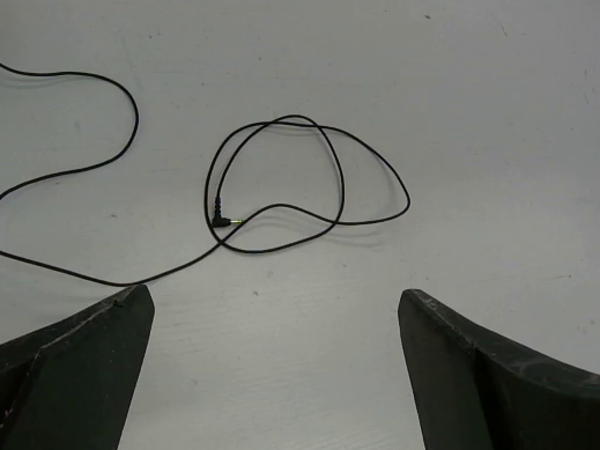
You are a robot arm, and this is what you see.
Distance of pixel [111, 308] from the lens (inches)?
4.8

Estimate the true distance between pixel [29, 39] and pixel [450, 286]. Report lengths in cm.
41.4

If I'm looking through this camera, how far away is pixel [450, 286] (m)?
0.408

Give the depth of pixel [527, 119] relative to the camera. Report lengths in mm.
526

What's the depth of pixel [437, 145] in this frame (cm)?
46.7

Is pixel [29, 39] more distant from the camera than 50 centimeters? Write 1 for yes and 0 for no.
0

